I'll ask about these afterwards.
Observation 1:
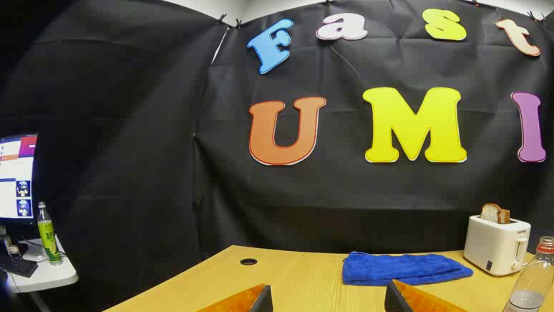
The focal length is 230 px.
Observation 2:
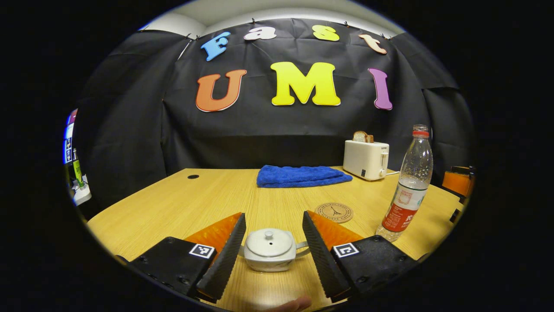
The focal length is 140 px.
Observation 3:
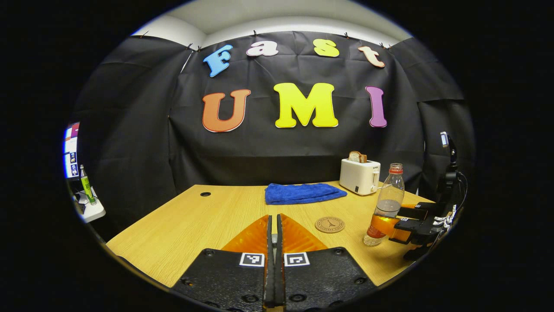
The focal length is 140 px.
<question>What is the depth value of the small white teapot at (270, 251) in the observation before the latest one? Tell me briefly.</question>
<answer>Around 10.4 cm.</answer>
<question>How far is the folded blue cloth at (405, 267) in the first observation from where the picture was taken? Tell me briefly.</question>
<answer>About 41.1 cm.</answer>
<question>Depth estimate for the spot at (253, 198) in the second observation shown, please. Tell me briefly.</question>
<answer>Depth: 34.7 cm.</answer>
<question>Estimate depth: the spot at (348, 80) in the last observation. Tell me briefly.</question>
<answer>Close to 60.5 cm.</answer>
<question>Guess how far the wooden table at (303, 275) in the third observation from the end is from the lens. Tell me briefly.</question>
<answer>Looks like 49.0 cm.</answer>
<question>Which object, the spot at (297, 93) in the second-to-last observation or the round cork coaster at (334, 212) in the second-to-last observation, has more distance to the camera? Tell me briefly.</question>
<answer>The spot at (297, 93) in the second-to-last observation is more distant.</answer>
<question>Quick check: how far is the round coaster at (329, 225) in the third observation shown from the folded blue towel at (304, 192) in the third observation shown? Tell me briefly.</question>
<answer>approx 20.2 cm</answer>
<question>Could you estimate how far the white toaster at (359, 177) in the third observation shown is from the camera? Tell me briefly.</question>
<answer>Maybe 48.4 cm.</answer>
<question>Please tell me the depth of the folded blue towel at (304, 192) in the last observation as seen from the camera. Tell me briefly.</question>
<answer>About 51.4 cm from the camera.</answer>
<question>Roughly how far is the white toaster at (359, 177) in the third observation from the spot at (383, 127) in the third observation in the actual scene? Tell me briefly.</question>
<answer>42.7 cm or so.</answer>
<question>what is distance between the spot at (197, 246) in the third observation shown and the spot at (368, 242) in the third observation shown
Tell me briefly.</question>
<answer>About 38.6 cm, straight-line.</answer>
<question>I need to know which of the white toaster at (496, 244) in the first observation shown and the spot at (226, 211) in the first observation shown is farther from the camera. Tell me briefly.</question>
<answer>The spot at (226, 211) in the first observation shown.</answer>
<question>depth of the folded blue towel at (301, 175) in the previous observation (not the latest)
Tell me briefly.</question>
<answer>43.9 cm from the camera.</answer>
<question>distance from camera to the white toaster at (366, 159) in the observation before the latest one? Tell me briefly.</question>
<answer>Maybe 41.4 cm.</answer>
